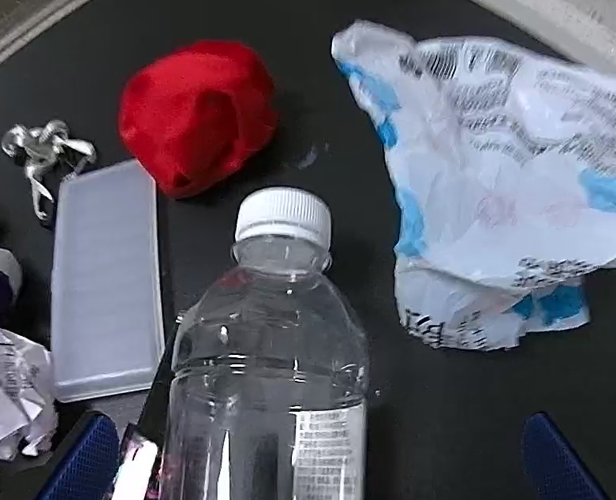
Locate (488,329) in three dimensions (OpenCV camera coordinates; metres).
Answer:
(0.059, 0.025, 0.150)

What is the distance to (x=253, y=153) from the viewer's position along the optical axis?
8.03 inches

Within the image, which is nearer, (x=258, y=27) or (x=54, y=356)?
(x=54, y=356)

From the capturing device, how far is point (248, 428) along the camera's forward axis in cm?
11.7

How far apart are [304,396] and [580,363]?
0.11 meters

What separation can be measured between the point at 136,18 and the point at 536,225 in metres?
0.29

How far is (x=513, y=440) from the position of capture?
0.501 ft

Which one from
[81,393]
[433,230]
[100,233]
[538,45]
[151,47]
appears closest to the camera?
[433,230]

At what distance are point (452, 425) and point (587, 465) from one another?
0.280 ft

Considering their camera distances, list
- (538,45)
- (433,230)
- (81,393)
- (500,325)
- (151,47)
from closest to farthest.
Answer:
1. (433,230)
2. (500,325)
3. (81,393)
4. (538,45)
5. (151,47)

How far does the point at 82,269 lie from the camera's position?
0.641 ft

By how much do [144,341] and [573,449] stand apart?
15.2 cm

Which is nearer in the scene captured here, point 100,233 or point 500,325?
point 500,325

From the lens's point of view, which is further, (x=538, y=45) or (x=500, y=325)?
(x=538, y=45)

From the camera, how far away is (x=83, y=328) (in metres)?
0.18

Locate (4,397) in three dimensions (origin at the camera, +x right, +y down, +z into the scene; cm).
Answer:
(-11.2, 5.2, 14.6)

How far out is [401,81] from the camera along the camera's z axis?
0.15 meters

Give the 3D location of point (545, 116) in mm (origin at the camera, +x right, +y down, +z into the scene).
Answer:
(89, -52, 164)

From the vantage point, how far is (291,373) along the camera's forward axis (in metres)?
0.13

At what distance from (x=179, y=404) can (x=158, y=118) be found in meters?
0.12

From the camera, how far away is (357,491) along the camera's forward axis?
12.3cm

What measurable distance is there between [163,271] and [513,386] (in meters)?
0.15

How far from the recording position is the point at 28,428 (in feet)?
0.49
